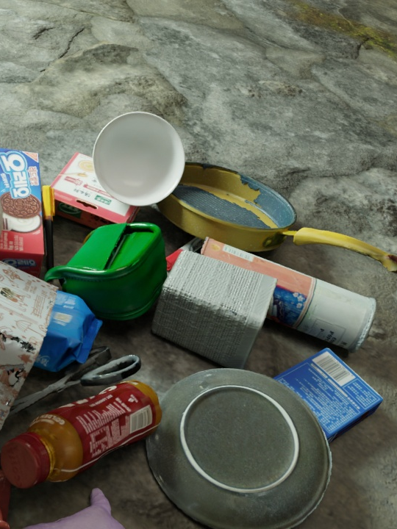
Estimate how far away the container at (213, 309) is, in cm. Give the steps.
Edges: (161, 290), (262, 325)
Actual size across the line of sight ≈ 12.1 cm
Apparent size = √((262 − 161)² + (325 − 290)²) = 107 px
Focal length ≈ 670 px
Distance from the camera = focal length × actual size ÷ apparent size = 670 × 12.1 ÷ 107 = 75.8 cm
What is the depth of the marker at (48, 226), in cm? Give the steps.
Edges: (46, 185), (51, 267)
Actual size across the line of sight ≈ 10.1 cm
Apparent size = √((51 − 46)² + (267 − 185)²) = 82 px
Distance from the camera = focal length × actual size ÷ apparent size = 670 × 10.1 ÷ 82 = 82.5 cm
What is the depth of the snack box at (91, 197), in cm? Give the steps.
Edges: (71, 157), (131, 221)
Actual size across the line of sight ≈ 11.9 cm
Apparent size = √((131 − 71)² + (221 − 157)²) = 88 px
Distance from the camera = focal length × actual size ÷ apparent size = 670 × 11.9 ÷ 88 = 90.6 cm
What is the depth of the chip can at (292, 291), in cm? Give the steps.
Edges: (200, 253), (373, 318)
Actual size across the line of sight ≈ 22.6 cm
Apparent size = √((373 − 200)² + (318 − 253)²) = 185 px
Distance from the camera = focal length × actual size ÷ apparent size = 670 × 22.6 ÷ 185 = 81.8 cm
